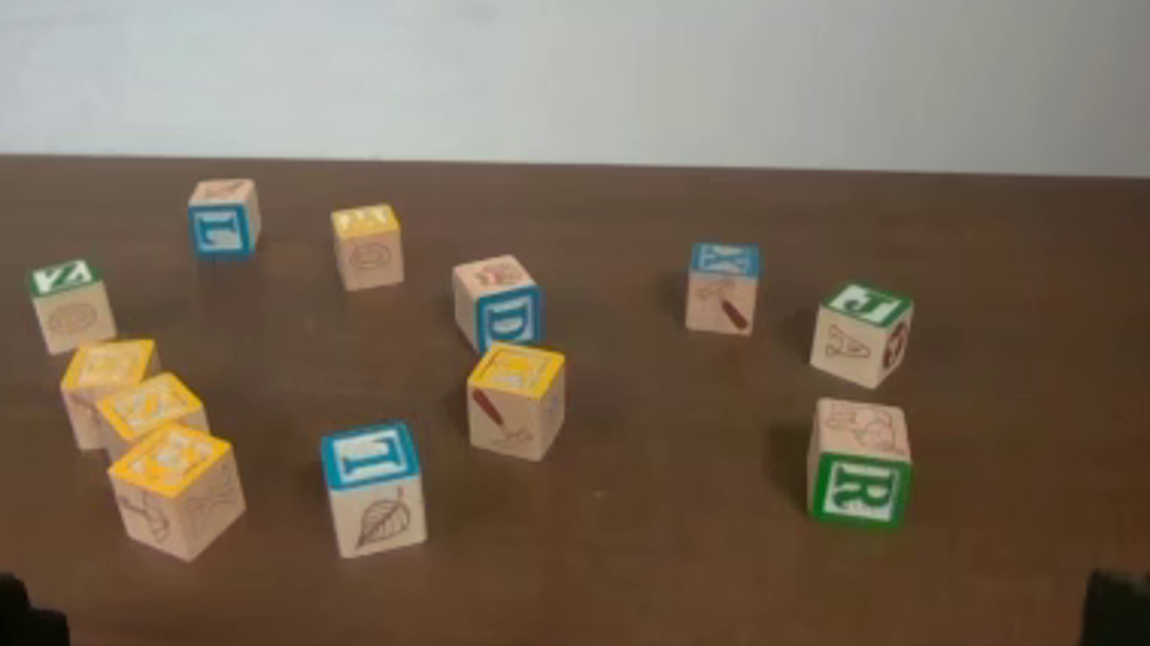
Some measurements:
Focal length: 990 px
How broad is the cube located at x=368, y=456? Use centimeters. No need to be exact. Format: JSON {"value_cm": 3}
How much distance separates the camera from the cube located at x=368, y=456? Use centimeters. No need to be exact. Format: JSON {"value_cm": 33}
